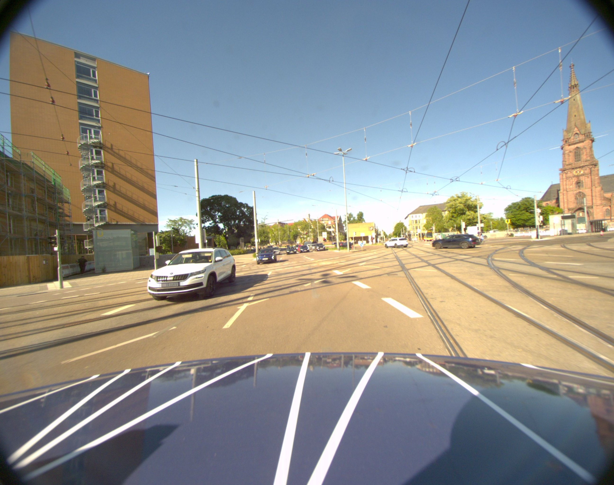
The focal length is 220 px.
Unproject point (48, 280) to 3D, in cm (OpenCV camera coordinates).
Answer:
(-1996, 274, 1655)

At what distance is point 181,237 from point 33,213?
23.3 meters

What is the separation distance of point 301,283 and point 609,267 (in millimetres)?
12926

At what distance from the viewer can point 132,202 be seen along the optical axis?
4172 cm

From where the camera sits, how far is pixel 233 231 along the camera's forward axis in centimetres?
7389

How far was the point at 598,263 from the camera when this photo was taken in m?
10.1

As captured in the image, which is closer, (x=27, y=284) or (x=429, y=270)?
(x=429, y=270)

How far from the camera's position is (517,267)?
33.8 ft

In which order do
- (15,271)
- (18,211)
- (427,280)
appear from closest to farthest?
1. (427,280)
2. (15,271)
3. (18,211)

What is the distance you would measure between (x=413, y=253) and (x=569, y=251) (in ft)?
35.0

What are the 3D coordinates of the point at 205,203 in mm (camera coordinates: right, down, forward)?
(-33878, -13851, 71292)

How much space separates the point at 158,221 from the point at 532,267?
5386 centimetres

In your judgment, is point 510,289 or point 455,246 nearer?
point 510,289

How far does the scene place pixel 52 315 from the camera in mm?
6599

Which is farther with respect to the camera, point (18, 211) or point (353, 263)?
point (18, 211)

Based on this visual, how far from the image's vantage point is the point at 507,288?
269 inches

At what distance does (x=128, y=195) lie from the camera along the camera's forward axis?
41330mm

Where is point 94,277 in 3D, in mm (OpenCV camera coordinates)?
(-17367, 2635, 17516)

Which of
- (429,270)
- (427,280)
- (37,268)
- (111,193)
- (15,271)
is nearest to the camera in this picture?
(427,280)

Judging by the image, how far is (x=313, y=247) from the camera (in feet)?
160

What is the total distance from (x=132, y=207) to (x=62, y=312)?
44483 millimetres

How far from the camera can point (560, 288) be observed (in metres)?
6.41

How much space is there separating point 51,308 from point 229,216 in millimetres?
65548
